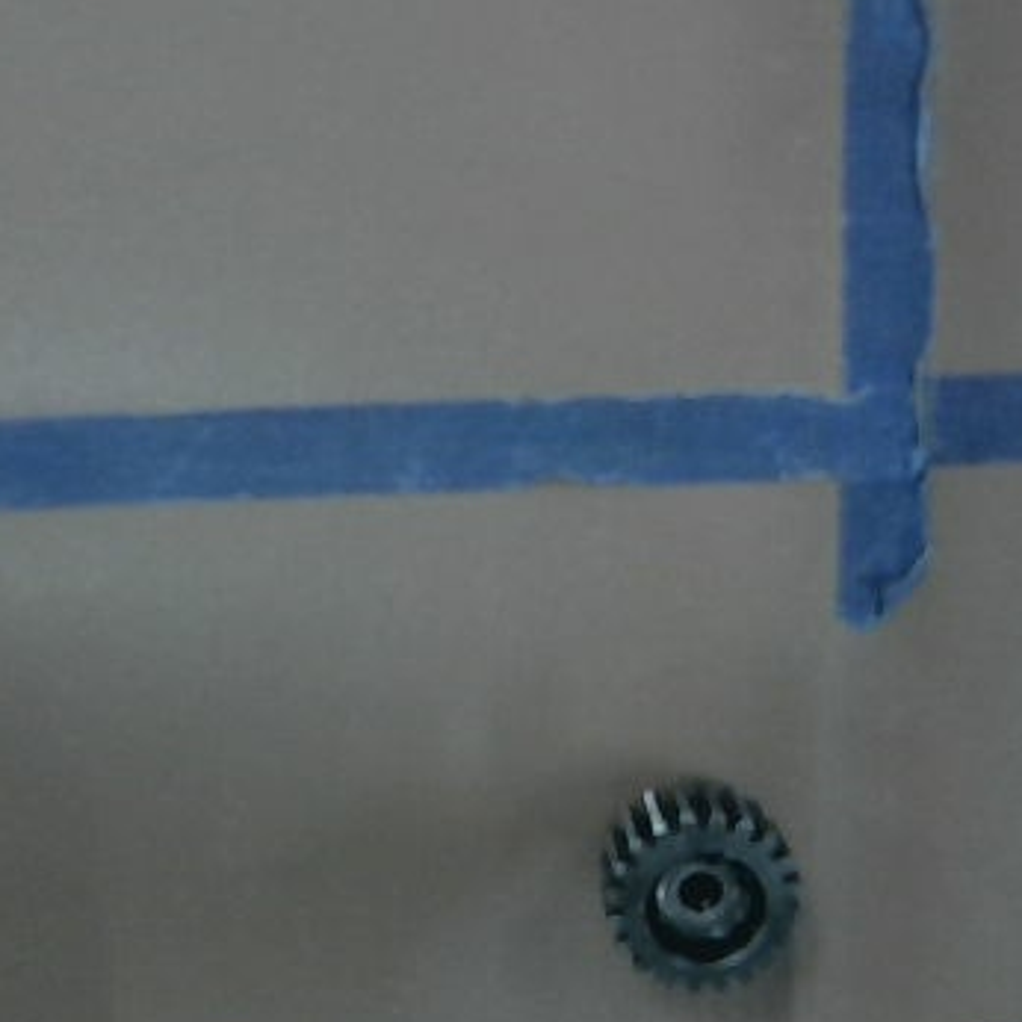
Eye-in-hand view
**Question:** How far off is the small black toothed gear located at (701, 869) from whoever took this picture? I need it in millimeters. No need to be exact.
**Answer:** 155

**Question:** Ignore everything else; how wide is the small black toothed gear located at (701, 869)? I need it in millimeters. No need to be exact.
**Answer:** 23

